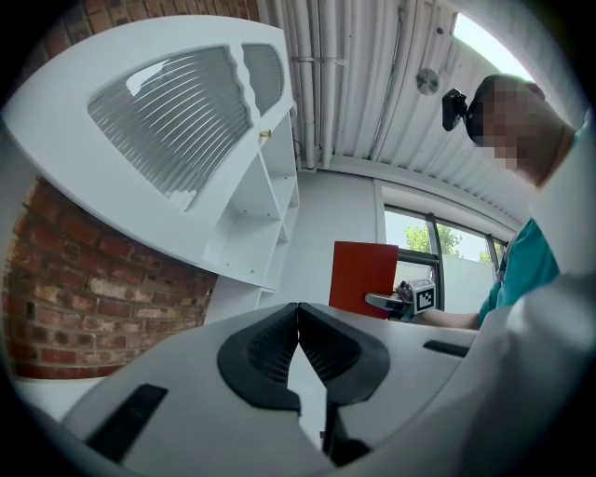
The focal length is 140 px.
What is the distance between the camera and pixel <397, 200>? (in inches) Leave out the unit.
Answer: 63.3
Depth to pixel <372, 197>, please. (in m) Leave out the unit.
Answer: 1.443
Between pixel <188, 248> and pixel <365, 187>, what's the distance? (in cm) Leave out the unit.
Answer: 175.5
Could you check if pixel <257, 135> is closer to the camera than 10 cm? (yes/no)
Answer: no
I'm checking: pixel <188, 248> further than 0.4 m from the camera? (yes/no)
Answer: no
